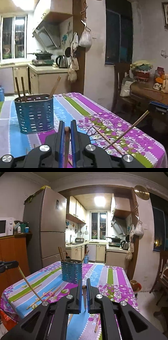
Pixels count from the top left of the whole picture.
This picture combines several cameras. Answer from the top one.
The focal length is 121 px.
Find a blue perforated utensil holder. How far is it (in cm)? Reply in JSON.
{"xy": [35, 115], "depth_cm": 44.0}
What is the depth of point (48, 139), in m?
0.092
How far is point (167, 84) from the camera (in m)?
0.926
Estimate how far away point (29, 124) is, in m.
0.444
